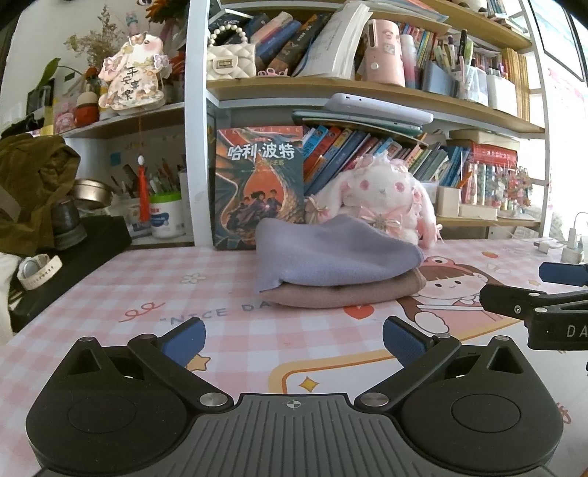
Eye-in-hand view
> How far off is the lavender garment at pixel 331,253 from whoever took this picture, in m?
I'd estimate 0.304 meters.
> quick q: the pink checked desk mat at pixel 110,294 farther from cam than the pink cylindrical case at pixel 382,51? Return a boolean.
false
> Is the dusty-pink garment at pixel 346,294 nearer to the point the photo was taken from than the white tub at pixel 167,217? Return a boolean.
true
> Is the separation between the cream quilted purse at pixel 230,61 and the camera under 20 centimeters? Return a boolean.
false
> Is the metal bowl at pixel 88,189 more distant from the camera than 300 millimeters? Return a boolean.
true
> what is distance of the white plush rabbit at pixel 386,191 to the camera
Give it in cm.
It's about 44.5 centimeters away.
